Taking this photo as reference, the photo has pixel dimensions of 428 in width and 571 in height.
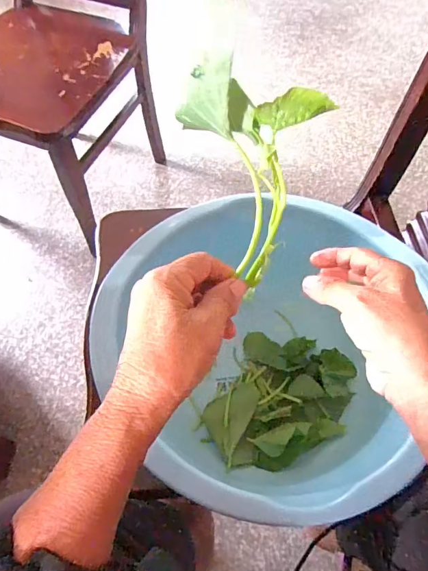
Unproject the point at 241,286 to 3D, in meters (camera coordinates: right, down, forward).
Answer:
(0.019, 0.000, 0.291)

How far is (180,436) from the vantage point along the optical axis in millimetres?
508

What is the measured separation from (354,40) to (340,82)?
0.253 m

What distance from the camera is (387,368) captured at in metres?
0.256

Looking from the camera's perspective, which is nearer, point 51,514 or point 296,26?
point 51,514

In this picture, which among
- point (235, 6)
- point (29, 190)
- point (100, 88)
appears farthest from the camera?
point (235, 6)

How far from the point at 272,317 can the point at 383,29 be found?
1.628 meters

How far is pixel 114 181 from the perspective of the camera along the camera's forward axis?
1.313m

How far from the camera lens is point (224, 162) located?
134.0 centimetres

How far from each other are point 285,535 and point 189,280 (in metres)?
0.767

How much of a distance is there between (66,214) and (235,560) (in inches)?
38.98

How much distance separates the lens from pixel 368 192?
62.5 cm

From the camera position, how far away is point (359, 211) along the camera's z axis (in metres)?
0.642

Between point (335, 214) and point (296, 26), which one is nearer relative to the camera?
point (335, 214)

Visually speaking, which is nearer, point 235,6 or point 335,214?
point 335,214

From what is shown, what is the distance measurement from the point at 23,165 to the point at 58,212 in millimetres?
206

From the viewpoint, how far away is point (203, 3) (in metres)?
1.763

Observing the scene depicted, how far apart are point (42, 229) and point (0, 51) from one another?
465 millimetres

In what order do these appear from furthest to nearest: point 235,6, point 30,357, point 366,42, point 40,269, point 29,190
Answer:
point 235,6 > point 366,42 > point 29,190 > point 40,269 > point 30,357

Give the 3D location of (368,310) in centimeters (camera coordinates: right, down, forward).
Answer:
(9.8, 1.6, 26.3)

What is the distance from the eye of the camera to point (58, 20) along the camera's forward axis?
103.7 cm

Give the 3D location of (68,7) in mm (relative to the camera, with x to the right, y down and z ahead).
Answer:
(-370, -703, 1040)

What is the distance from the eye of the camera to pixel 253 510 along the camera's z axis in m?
0.359
